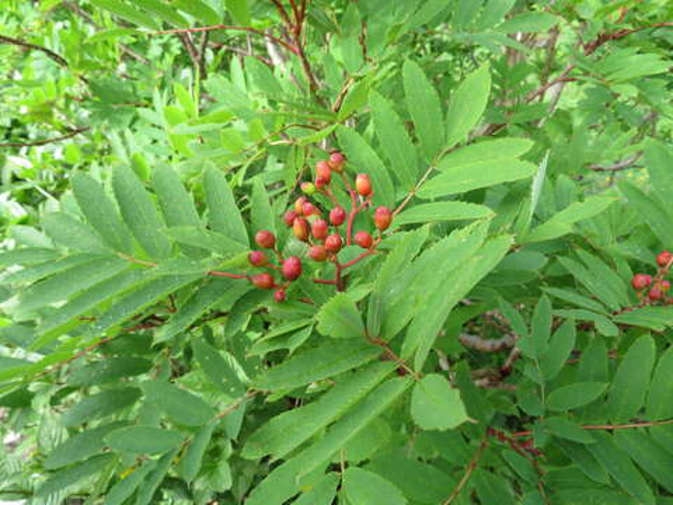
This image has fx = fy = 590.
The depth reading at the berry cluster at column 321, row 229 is 25 cm.
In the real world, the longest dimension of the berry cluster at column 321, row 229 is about 7 cm.
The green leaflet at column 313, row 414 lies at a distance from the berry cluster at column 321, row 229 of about 8 cm.
